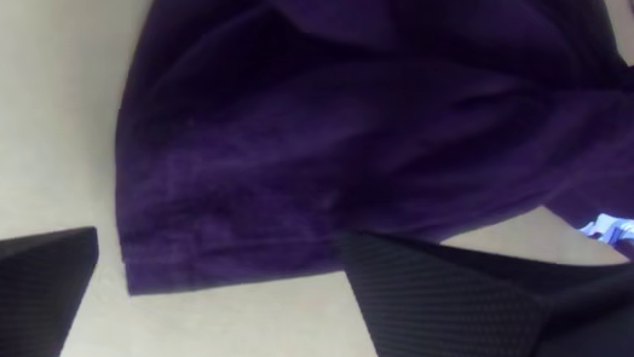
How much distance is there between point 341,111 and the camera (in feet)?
0.452

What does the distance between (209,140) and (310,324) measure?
0.084m

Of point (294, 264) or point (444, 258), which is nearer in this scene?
point (444, 258)

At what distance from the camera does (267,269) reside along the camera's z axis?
0.144m

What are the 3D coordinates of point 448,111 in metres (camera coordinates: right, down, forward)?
(0.051, -0.024, 0.154)

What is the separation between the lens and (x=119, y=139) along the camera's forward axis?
122 mm

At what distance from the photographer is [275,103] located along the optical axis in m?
0.130

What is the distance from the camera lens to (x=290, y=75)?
13.3cm

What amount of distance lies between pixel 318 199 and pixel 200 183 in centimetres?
3.9

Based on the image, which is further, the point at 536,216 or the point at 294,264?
the point at 536,216

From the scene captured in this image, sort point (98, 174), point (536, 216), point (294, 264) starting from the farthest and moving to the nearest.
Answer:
point (536, 216) > point (294, 264) > point (98, 174)

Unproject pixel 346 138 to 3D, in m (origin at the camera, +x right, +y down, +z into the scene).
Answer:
(0.010, -0.013, 0.140)

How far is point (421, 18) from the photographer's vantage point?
0.154 meters

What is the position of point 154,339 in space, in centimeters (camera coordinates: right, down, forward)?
(-5.3, 5.7, 12.8)

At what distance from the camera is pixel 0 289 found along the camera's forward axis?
0.055m

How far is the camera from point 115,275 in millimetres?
123

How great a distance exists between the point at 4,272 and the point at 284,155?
0.091m

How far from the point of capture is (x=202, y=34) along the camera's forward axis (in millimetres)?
122

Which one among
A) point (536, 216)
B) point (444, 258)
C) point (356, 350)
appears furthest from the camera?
point (536, 216)

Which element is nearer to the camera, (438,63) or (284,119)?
(284,119)

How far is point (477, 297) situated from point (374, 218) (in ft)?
0.269

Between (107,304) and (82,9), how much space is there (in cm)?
10.2

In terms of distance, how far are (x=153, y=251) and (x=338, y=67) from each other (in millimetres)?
87
